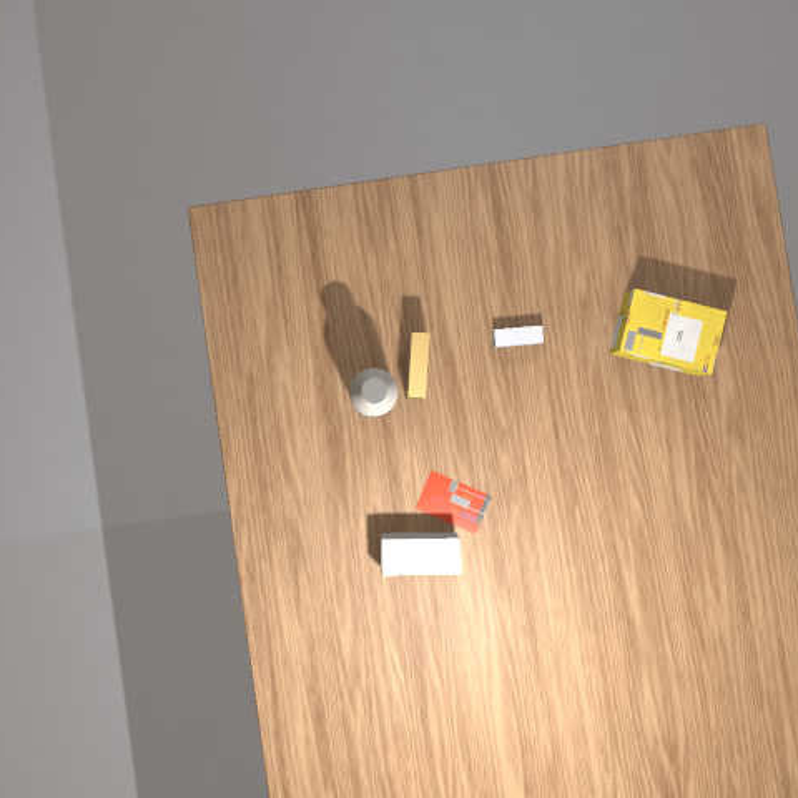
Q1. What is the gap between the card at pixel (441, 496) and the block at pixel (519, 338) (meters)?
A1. 0.180

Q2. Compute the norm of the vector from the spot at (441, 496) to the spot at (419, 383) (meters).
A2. 0.159

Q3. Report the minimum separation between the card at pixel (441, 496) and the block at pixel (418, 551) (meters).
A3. 0.008

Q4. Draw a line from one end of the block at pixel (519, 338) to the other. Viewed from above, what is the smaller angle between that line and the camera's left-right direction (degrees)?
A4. 5

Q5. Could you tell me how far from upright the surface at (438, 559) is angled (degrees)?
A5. 90

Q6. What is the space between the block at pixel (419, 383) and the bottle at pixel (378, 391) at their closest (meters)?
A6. 0.014

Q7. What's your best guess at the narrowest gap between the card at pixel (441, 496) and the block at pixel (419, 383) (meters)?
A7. 0.094

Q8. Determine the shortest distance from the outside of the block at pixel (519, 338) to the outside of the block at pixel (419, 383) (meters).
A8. 0.087

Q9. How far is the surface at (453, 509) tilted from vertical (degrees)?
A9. 90

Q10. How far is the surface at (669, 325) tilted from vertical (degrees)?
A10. 90

